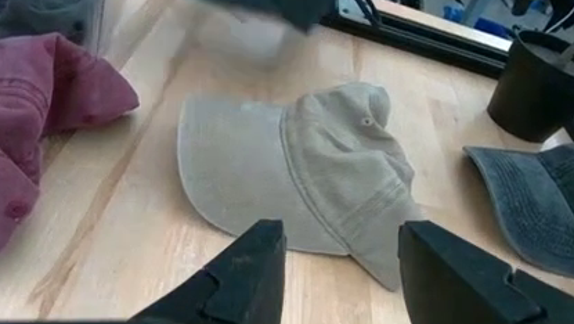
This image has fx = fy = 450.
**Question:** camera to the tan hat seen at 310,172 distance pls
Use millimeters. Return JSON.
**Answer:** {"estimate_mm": 315}

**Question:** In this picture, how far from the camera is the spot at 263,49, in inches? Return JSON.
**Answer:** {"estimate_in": 20.5}

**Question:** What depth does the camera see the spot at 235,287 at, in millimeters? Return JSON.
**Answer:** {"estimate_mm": 69}

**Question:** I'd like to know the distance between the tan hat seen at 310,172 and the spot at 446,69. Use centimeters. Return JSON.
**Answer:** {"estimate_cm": 39.3}

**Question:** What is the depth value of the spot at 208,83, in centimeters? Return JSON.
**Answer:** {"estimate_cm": 43.7}

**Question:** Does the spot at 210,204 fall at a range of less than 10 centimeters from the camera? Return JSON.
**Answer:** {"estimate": false}

